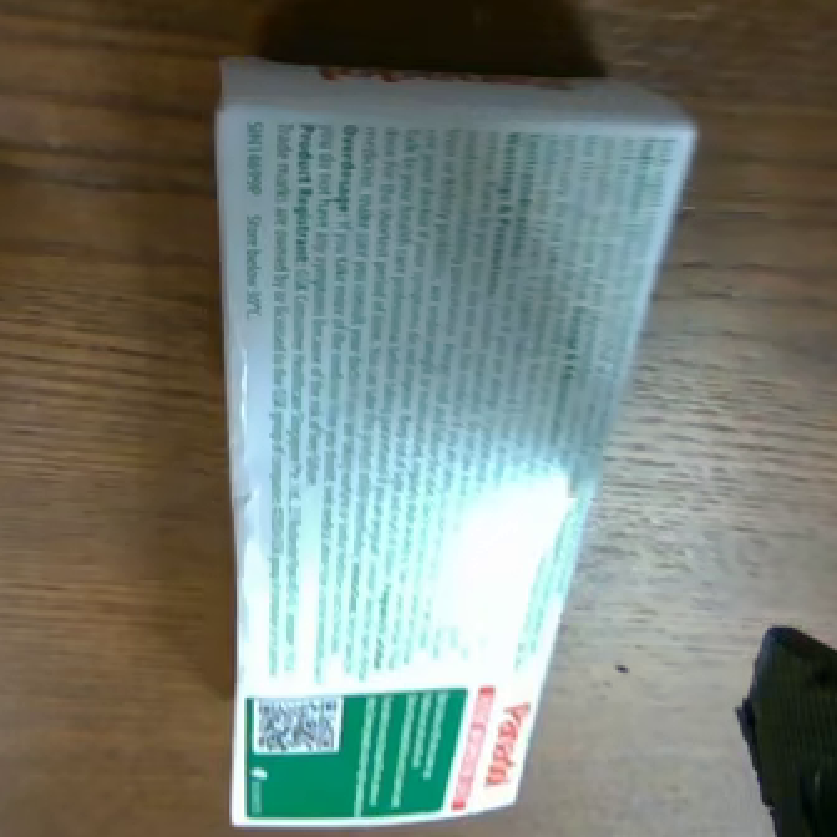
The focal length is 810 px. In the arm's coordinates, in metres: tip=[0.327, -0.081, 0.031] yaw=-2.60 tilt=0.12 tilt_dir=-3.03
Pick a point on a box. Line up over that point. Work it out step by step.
Box: at (449, 203)
Spot straight below the gripper: (345, 574)
Offset right in the image: about 0.011 m
Offset up in the image: about 0.052 m
Image right, in the arm's axes = (cos(yaw), sin(yaw)) = (cos(-2.60), sin(-2.60)) = (-0.857, -0.516)
Image up, in the arm's axes = (-sin(yaw), cos(yaw)) = (0.516, -0.857)
Move = offset right * image right + offset up * image up = 0.011 * (-0.857, -0.516) + 0.052 * (0.516, -0.857) = (0.017, -0.050) m
New position = tip + move = (0.327, -0.081) + (0.017, -0.050) = (0.344, -0.131) m
Length of the move = sqrt(0.017^2 + (-0.050)^2) = 0.053 m
Lined up already (within 0.02 m)? 0.053 >= 0.02, so no
